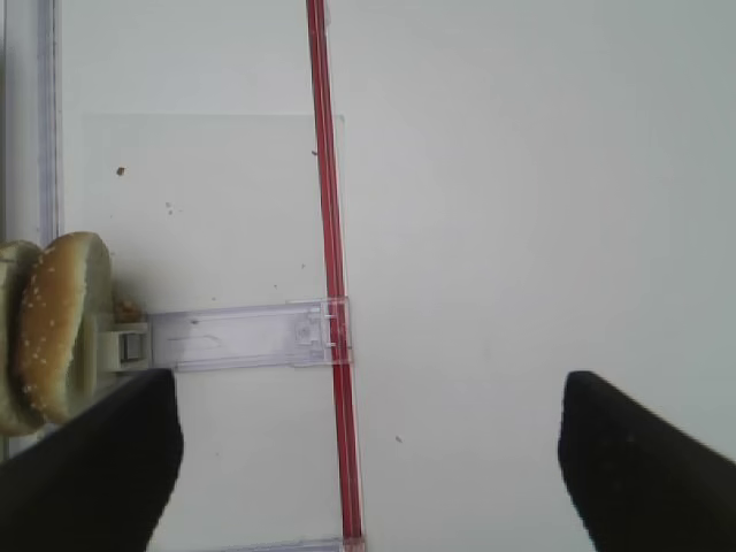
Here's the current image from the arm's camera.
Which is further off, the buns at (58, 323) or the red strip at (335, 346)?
red strip

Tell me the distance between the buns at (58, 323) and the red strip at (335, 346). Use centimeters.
14.4

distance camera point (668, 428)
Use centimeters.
9.2

